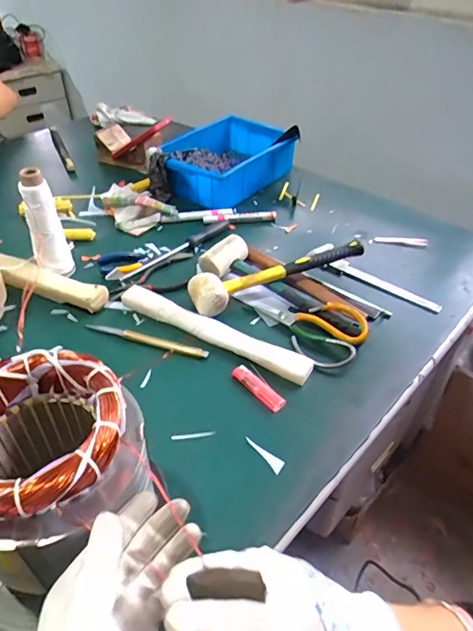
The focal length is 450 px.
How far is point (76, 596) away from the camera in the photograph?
273 mm

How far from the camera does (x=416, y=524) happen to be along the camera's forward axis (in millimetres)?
1223

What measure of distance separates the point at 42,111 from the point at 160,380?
2.282m

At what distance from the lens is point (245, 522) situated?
0.457 m

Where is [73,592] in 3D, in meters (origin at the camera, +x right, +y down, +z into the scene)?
(-0.099, 0.169, 0.273)

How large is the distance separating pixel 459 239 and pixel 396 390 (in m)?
0.491

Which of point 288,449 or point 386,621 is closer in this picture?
point 386,621

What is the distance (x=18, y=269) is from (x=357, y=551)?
1063 millimetres

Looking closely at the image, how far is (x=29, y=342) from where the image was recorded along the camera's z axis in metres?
0.628

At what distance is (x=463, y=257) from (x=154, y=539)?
0.766m

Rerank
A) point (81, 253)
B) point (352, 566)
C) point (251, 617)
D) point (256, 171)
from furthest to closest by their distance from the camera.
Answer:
point (352, 566), point (256, 171), point (81, 253), point (251, 617)

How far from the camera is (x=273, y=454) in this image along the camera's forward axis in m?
0.502

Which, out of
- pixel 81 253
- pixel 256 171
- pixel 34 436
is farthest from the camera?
pixel 256 171

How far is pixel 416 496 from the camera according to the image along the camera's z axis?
4.113 feet

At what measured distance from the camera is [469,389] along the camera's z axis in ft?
3.437

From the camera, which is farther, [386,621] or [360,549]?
[360,549]

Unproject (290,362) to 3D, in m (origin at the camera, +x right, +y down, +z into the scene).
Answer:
(0.071, 0.061, 0.583)

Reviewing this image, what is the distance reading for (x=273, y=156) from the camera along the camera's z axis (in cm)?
97.1

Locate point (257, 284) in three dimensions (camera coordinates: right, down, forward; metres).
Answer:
(0.034, -0.049, 0.710)

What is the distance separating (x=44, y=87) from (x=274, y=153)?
1.991m

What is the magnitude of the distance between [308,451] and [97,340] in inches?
12.77

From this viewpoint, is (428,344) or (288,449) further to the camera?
(428,344)

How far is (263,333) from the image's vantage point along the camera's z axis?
652mm
